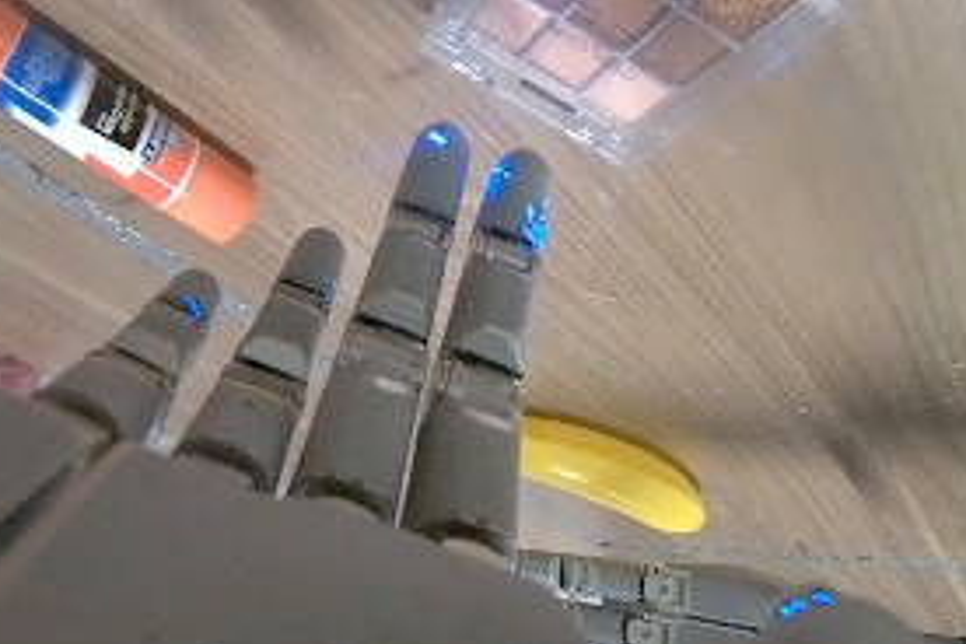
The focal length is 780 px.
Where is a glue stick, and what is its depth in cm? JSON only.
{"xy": [8, 57], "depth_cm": 23.3}
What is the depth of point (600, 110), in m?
0.22
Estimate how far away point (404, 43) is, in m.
0.22
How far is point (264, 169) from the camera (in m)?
0.29
